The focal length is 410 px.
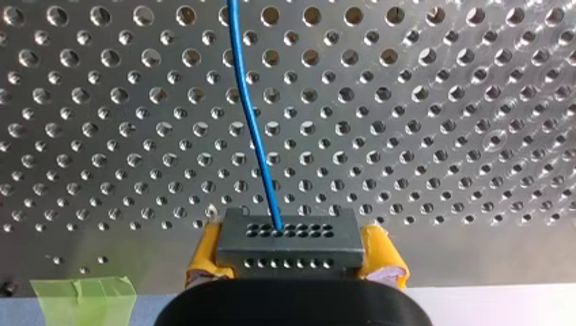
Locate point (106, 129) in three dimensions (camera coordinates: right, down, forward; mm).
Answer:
(-101, -25, 227)

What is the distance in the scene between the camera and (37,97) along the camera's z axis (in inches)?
8.51

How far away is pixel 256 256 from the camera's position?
0.378 ft

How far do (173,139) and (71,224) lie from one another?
0.10 m

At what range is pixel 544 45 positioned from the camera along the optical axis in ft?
0.69

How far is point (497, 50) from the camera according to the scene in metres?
0.21

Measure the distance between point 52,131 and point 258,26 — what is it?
129mm

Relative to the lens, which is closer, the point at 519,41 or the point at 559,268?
the point at 519,41

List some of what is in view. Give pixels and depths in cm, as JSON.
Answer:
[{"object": "perforated table", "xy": [440, 102], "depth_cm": 22.6}, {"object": "dark connector", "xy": [288, 245], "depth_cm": 11.5}]

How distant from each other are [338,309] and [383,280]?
4.0cm

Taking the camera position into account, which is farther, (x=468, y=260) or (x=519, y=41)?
(x=468, y=260)

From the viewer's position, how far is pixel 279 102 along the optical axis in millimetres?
222

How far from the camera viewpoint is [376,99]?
0.735ft

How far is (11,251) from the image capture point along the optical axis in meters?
0.28

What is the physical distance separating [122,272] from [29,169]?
0.313 feet

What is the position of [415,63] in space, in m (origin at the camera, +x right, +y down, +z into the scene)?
(0.065, -0.058, 0.213)

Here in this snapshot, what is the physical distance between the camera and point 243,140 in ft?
0.77
